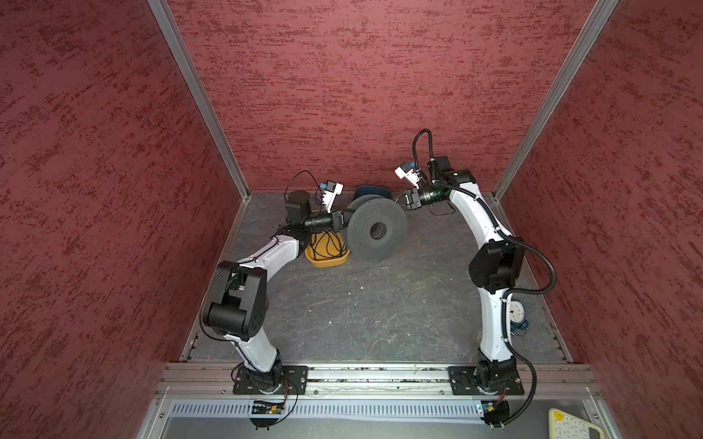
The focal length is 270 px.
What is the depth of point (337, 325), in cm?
86.3
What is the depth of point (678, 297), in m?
0.56
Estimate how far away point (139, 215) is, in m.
0.68
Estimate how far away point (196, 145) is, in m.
0.91
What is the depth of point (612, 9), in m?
0.70
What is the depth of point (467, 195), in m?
0.66
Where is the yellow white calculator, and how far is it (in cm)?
(562, 424), 67.9 cm
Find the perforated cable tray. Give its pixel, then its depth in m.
(335, 409), 0.721 m
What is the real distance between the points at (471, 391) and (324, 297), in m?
0.51
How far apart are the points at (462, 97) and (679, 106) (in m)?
0.51
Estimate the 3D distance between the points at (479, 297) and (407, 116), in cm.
69.3
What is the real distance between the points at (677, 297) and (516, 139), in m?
0.69
